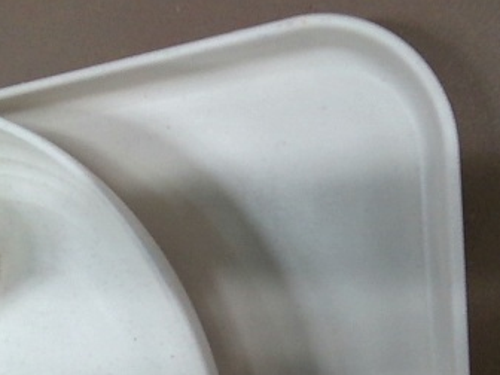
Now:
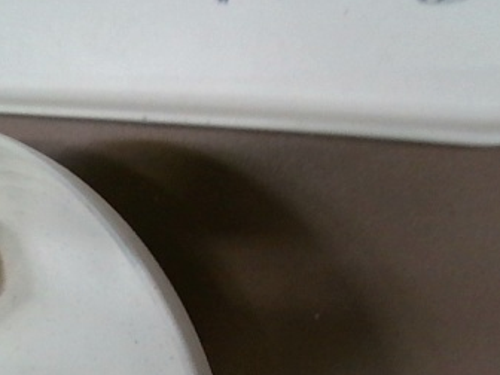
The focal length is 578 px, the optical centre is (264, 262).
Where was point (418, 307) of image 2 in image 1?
out of view
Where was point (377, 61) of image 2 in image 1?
out of view
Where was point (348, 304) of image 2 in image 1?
out of view
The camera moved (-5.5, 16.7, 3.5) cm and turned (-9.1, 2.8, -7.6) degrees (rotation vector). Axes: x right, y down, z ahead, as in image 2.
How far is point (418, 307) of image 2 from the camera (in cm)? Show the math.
Match in image 1: out of view, so can't triangulate
Estimated depth ~ 16.9 cm
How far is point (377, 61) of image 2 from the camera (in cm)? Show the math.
Match in image 1: out of view, so can't triangulate
Estimated depth ~ 15.5 cm
